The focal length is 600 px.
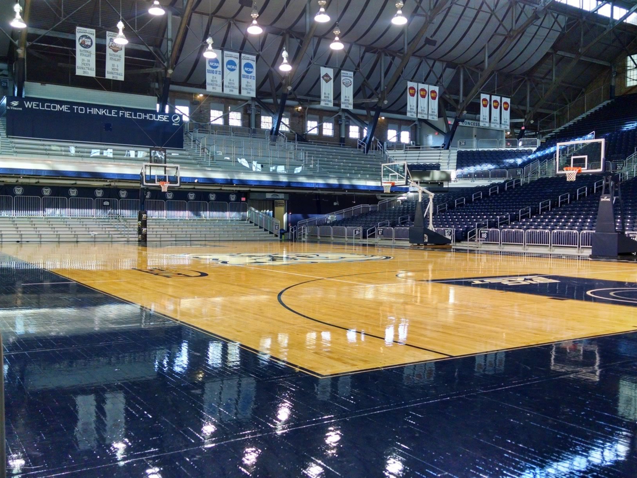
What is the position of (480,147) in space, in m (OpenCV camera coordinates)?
(11.59, -6.51, 42.58)

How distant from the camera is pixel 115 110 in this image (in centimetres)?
3273

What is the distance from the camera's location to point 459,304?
9.42 meters

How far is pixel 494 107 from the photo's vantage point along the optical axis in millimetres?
37871

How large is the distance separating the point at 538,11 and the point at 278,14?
14809 millimetres

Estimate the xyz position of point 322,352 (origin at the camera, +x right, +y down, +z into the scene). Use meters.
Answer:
(0.04, 1.13, 6.00)

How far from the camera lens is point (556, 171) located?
26094 millimetres

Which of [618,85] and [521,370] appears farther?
[618,85]

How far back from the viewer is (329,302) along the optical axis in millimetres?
9555

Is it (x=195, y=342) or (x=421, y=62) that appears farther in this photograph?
(x=421, y=62)

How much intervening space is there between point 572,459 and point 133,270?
13250 millimetres

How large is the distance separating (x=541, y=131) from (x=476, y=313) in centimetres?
4294

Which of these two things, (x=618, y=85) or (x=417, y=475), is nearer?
(x=417, y=475)

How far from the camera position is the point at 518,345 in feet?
20.6

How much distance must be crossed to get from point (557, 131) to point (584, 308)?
3797cm

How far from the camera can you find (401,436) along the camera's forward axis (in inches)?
146

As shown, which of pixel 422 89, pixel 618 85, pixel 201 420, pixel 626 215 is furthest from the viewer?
pixel 618 85

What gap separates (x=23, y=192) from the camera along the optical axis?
32.7 metres

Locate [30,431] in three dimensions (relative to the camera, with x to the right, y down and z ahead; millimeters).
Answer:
(-1797, 1204, 3829)

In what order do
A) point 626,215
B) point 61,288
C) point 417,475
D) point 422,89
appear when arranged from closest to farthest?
point 417,475
point 61,288
point 626,215
point 422,89

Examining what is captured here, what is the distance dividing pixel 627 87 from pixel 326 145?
22907mm

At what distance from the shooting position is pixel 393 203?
38.9 metres

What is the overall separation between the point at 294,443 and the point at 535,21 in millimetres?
39962
